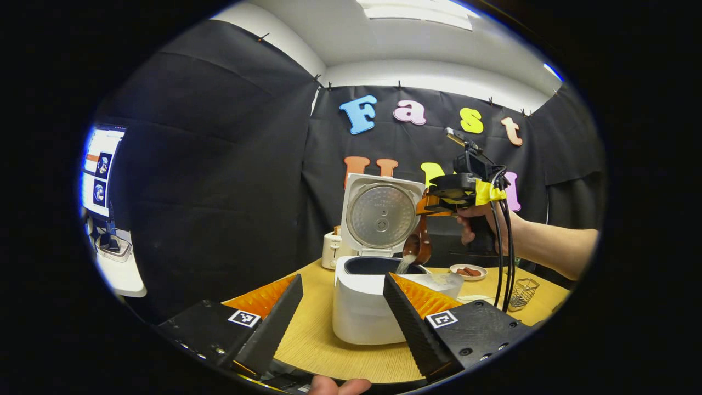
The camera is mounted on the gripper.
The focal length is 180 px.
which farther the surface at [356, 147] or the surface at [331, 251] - The surface at [356, 147]
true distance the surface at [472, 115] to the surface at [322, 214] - 1259 millimetres
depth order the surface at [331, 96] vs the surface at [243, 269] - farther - The surface at [331, 96]
